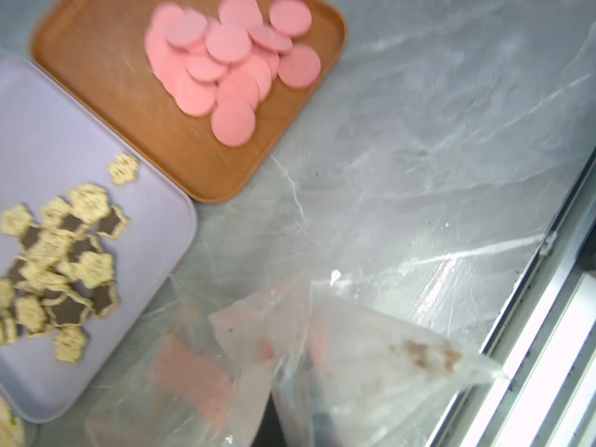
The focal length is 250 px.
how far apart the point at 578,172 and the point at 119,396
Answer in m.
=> approx 0.434 m
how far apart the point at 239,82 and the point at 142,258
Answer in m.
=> approx 0.182 m
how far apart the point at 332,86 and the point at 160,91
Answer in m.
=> approx 0.180 m
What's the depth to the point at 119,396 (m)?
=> Close to 0.220 m.
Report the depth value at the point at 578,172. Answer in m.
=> 0.212 m or so.
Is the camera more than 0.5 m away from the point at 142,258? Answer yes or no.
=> no
